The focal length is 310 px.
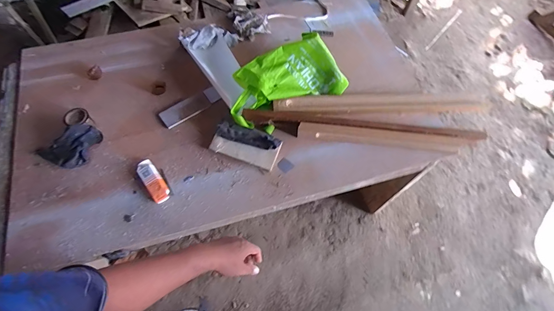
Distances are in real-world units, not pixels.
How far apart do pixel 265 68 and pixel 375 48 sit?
492 mm

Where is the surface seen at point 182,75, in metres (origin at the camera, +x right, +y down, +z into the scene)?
(-0.339, -0.285, 1.099)

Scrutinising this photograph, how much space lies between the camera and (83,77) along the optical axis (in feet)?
3.444

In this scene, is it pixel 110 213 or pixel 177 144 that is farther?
pixel 177 144

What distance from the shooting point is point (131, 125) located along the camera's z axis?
998mm

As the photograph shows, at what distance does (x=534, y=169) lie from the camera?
168.5cm

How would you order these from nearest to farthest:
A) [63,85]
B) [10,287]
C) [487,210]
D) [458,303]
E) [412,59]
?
1. [10,287]
2. [63,85]
3. [458,303]
4. [487,210]
5. [412,59]

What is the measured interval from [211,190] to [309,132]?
357mm

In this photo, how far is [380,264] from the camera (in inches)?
58.08

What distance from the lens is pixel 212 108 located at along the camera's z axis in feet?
3.414

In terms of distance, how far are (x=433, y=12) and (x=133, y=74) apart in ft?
6.687

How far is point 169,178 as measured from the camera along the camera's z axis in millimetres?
929

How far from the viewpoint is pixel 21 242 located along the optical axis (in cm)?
81.8

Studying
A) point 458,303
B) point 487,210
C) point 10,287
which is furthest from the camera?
point 487,210

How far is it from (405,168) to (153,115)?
0.844 metres

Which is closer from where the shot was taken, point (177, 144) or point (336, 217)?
point (177, 144)

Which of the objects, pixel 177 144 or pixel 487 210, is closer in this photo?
pixel 177 144

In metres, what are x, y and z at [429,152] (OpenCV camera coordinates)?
(0.486, -0.011, 0.974)

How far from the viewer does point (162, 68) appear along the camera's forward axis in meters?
1.115

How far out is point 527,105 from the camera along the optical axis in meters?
1.869

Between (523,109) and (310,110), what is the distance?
63.97 inches

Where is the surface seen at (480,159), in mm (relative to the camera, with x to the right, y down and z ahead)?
(1133, 25, 1700)

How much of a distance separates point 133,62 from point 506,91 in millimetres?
2130
